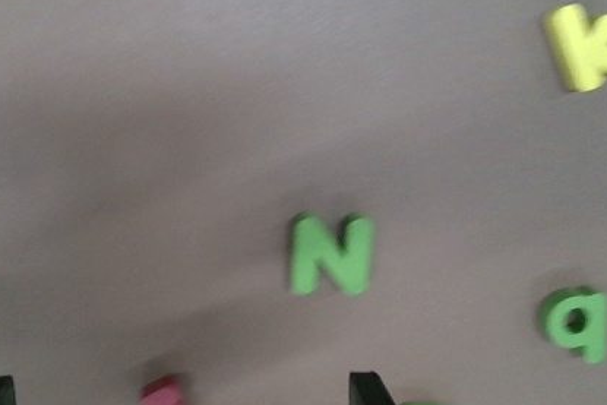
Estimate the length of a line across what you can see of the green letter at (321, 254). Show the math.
Actual size ≈ 3.1 cm
Opposite edges: (291, 254), (370, 254)
Apparent size = 370 − 291 = 79 px
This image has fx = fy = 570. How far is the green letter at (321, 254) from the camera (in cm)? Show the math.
Distance from the camera = focal length × actual size ÷ apparent size = 570 × 3.1 ÷ 79 = 22.4 cm
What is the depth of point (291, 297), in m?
0.23
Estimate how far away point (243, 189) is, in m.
0.22
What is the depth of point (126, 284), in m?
0.23
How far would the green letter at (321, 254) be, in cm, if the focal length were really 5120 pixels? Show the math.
Distance from the camera = focal length × actual size ÷ apparent size = 5120 × 3.1 ÷ 79 = 200.9 cm
